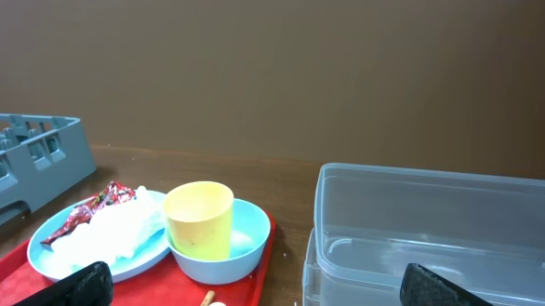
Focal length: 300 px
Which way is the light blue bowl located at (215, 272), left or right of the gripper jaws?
Left, judging by the image.
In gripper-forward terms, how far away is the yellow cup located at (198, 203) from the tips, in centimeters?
The yellow cup located at (198, 203) is 22.5 cm ahead.
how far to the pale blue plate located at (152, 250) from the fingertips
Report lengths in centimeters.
Estimated at 30.6 cm.
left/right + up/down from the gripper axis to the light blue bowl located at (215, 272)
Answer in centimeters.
Aligning the claw with the light blue bowl located at (215, 272) in the tool frame takes 4.4 cm to the left and 15.7 cm down.
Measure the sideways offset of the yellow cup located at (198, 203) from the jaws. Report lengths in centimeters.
About 6.8 cm to the left, I think.
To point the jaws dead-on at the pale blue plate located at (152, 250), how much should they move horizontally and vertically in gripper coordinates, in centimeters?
To line the gripper up with the pale blue plate located at (152, 250) in its own frame, it should move 12.7 cm to the left and 17.4 cm down.
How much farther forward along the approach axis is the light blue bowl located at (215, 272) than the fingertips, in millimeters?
164 mm.
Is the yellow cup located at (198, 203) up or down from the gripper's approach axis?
To aim directly at the yellow cup located at (198, 203), the end effector must shift, in its own frame, down.
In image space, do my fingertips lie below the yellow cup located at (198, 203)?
Yes.
